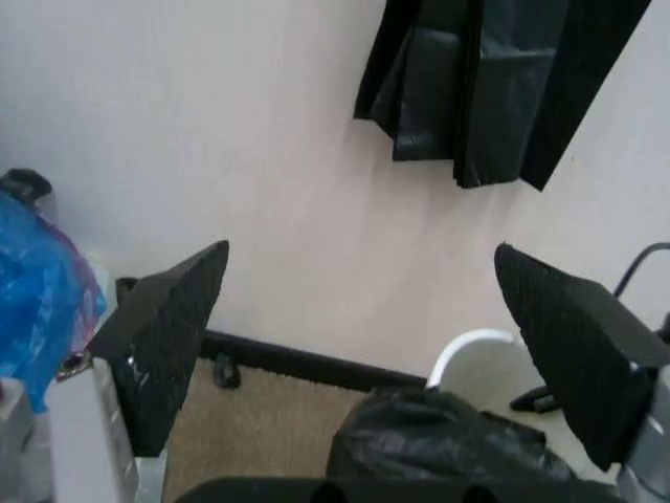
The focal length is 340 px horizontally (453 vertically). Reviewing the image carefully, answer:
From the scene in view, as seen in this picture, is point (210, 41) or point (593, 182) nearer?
point (210, 41)

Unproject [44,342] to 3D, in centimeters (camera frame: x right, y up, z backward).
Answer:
(-30.5, -6.9, -35.2)

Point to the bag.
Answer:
(440, 444)

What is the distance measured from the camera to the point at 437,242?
554 mm

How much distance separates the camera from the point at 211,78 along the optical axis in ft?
1.374

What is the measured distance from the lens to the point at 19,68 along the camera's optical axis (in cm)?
39.9

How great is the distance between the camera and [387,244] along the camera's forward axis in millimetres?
550

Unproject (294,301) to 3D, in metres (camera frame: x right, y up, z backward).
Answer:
(-0.069, -0.061, -0.588)

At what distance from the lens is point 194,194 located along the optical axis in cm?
48.6

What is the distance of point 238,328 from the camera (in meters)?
0.607

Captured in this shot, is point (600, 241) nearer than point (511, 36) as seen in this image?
No

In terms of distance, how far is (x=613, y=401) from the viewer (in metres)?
0.077

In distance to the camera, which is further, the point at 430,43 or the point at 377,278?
the point at 377,278

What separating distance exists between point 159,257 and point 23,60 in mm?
238

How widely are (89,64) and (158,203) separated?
150 mm

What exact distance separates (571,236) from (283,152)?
0.482 metres

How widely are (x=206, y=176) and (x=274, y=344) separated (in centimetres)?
26.8

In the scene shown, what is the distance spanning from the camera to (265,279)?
56.3cm
